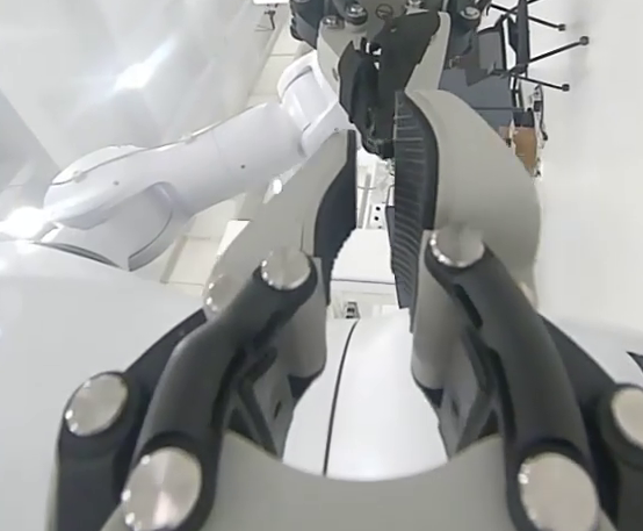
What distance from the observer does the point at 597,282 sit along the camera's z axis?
9.562 feet

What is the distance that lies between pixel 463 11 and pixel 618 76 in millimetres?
2718

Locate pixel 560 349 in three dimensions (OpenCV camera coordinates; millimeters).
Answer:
(37, 12, 83)

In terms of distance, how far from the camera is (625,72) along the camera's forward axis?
88.88 inches

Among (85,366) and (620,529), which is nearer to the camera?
(620,529)

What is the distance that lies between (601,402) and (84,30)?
6216mm

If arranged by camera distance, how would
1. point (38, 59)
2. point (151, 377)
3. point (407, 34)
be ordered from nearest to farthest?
point (151, 377) → point (407, 34) → point (38, 59)

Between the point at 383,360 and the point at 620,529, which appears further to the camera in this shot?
the point at 383,360

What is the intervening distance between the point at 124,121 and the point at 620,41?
17.371 feet

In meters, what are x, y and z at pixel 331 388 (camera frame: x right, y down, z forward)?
(0.009, 0.074, 0.376)

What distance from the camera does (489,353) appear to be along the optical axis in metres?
0.077

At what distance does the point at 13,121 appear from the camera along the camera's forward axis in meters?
5.041

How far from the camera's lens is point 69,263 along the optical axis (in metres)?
0.478

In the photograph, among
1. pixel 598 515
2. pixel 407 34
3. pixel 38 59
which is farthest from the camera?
pixel 38 59

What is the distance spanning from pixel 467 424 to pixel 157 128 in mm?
6812

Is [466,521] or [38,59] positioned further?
[38,59]

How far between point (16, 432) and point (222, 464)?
1.238 feet

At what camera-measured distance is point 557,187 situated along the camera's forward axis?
373.8 cm

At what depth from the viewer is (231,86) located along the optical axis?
7.031 m

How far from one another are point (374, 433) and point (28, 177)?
5877 millimetres

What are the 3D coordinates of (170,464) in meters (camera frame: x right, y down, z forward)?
(-0.017, 0.021, 0.070)

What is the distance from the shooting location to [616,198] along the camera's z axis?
249.9 centimetres

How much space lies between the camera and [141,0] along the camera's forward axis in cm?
559.5
